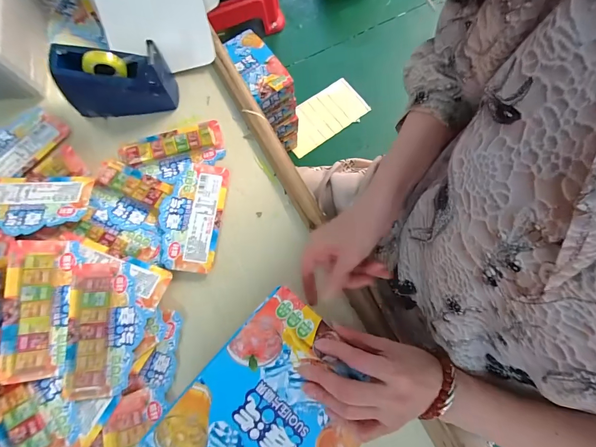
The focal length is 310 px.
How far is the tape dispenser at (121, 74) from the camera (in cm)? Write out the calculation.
Opposite edges: (54, 80), (174, 76)
Actual size ~ 16.2 cm
Size in the image = sqrt((174 - 54)**2 + (80 - 76)**2) = 120 px
Depth = focal length * actual size / size in the image = 310 * 16.2 / 120 = 41.9 cm
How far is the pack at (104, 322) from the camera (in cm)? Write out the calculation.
Opposite edges: (113, 261), (101, 398)
Actual size ~ 15.7 cm
Size in the image = sqrt((113 - 101)**2 + (398 - 261)**2) = 138 px
Depth = focal length * actual size / size in the image = 310 * 15.7 / 138 = 35.3 cm
